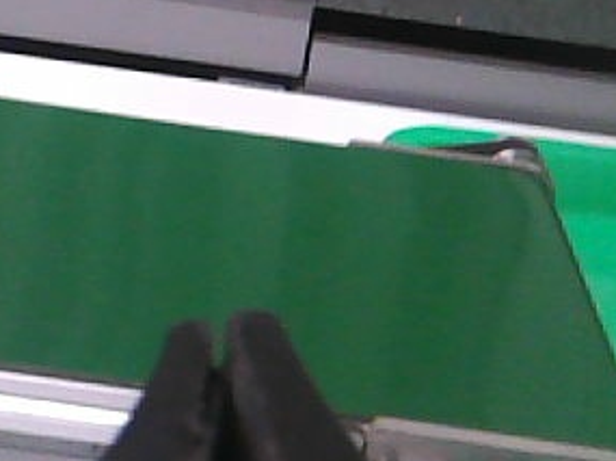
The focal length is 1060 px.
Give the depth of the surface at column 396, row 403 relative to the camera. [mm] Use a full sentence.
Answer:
From where the picture was taken, the surface at column 396, row 403 is about 291 millimetres away.
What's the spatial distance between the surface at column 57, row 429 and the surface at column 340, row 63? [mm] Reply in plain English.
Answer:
Straight-line distance, the surface at column 57, row 429 to the surface at column 340, row 63: 361 millimetres.
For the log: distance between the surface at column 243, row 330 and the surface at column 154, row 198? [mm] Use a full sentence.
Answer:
A straight line from the surface at column 243, row 330 to the surface at column 154, row 198 would be 250 millimetres long.
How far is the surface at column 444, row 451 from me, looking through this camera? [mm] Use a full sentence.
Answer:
The distance between the lens and the surface at column 444, row 451 is 282 millimetres.
